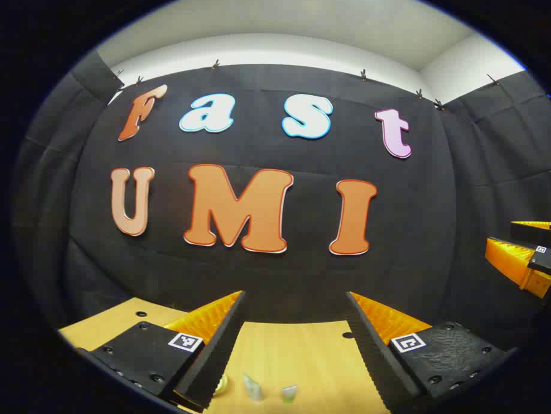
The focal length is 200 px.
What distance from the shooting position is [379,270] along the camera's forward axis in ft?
2.166

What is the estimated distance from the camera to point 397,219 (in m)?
0.669

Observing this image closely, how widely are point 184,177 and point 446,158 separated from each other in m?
1.235

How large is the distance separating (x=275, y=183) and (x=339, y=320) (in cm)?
69.6

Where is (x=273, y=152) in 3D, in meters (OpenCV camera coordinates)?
(-0.010, -0.229, 0.687)

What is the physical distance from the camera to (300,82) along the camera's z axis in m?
0.701

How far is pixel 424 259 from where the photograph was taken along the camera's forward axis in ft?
2.132

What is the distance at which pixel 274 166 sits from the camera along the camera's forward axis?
68.5 centimetres

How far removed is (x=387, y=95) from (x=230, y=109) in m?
0.762

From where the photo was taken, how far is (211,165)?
26.95 inches

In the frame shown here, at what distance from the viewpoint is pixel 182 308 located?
0.673m

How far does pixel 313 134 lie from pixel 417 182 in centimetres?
51.0

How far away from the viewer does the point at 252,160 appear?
687 millimetres

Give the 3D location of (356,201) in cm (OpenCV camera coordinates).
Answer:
(30.0, -2.3, 67.3)
